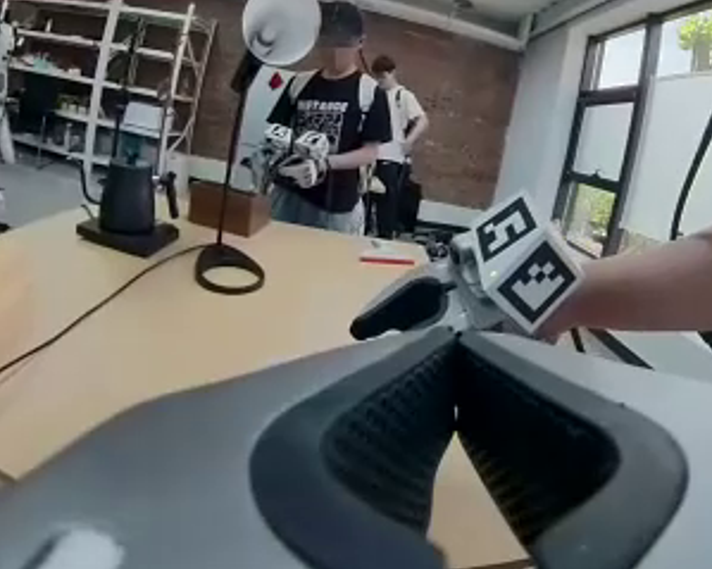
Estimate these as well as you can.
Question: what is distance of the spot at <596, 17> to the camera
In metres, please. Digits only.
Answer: 2.07

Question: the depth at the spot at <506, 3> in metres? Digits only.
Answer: 2.87

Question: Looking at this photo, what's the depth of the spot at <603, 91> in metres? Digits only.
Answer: 2.40

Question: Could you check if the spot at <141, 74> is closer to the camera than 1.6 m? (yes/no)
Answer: No

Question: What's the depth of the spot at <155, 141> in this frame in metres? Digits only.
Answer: 3.65

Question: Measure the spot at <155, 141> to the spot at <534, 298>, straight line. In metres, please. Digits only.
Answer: 4.37

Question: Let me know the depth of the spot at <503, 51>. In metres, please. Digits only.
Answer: 3.40

